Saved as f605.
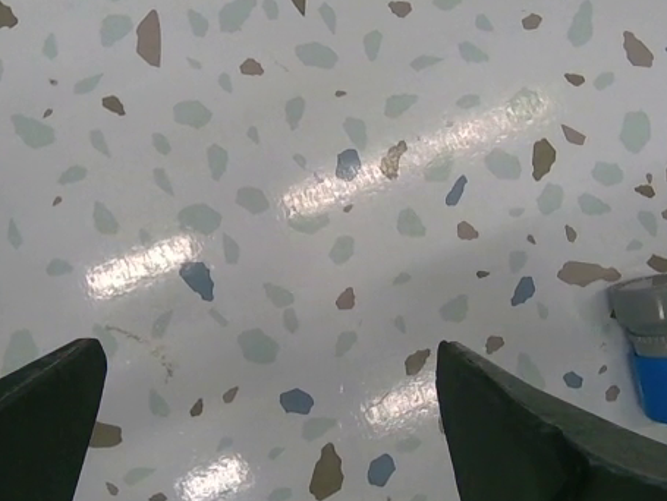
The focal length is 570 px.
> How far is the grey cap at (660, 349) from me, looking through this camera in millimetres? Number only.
268
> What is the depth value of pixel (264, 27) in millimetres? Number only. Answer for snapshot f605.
275
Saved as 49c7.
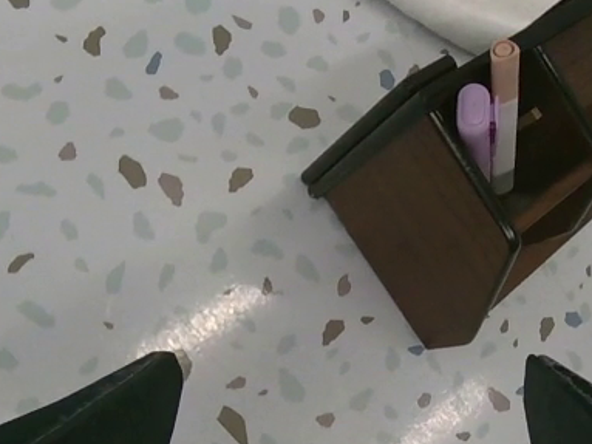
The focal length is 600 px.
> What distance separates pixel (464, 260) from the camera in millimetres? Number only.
291
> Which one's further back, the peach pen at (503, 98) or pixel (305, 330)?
pixel (305, 330)
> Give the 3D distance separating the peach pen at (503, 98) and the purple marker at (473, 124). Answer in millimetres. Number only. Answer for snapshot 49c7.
26
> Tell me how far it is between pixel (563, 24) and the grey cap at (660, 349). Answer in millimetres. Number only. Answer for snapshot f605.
163
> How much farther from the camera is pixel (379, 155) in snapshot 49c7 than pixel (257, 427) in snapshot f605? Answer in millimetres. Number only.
44
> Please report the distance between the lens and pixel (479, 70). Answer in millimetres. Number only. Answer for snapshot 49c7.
260
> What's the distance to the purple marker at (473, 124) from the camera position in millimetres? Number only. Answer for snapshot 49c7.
248
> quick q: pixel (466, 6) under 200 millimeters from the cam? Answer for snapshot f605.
no
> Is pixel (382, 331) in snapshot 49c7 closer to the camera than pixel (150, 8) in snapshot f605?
no
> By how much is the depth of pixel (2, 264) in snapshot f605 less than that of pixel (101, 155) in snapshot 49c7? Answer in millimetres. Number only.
101
